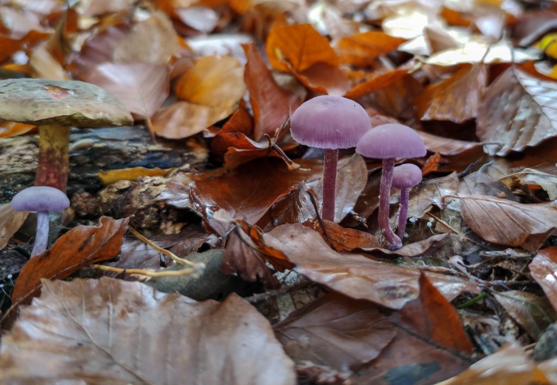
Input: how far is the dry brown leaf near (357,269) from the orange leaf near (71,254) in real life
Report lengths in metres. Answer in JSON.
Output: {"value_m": 0.111}
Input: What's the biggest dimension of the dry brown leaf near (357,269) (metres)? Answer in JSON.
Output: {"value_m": 0.078}
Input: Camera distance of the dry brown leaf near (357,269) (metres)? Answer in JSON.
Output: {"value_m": 0.206}
